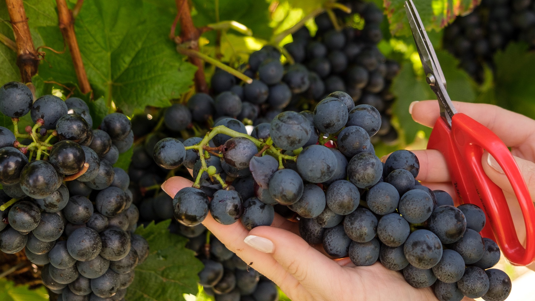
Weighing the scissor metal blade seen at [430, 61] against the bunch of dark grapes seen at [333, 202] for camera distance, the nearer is the bunch of dark grapes.
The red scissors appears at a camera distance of 0.393 meters.
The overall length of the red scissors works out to 0.160 meters.
